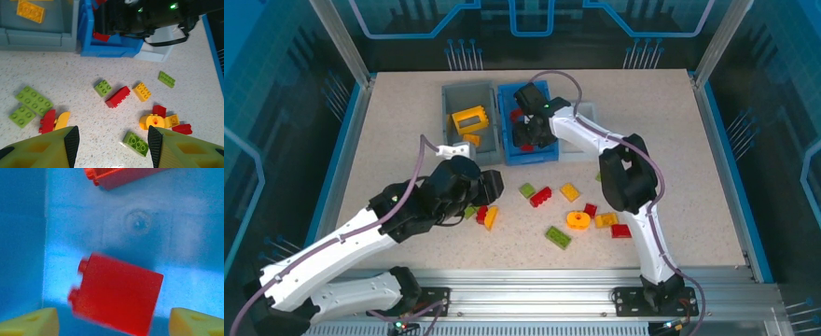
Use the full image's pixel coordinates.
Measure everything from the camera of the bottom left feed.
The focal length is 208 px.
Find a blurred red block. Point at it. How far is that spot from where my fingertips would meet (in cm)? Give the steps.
Where the fingertips would meet: at (113, 317), depth ≈ 9.3 cm
Blurred red block: at (117, 294), depth ≈ 10.7 cm
Ahead = object depth - fingertip depth = 10.7 - 9.3 = 1.4 cm
Right of the fingertips ≈ 0.2 cm
Down from the fingertips ≈ -0.7 cm
Total distance = √(ahead² + right² + down²) = √(1.4² + 0.2² + (-0.7)²) = 1.6 cm
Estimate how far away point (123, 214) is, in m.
0.133
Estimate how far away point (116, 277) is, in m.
0.106
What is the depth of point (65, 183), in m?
0.138
